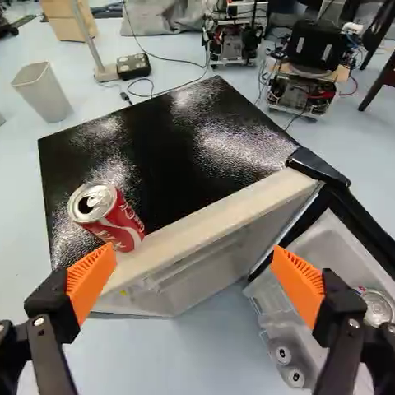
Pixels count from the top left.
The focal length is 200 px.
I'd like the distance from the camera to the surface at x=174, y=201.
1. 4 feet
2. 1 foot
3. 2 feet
2.
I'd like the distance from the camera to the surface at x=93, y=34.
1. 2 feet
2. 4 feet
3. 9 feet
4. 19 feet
3.
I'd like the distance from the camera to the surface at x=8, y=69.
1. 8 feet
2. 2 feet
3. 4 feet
1.
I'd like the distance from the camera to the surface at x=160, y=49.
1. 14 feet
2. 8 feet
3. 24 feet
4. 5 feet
2.
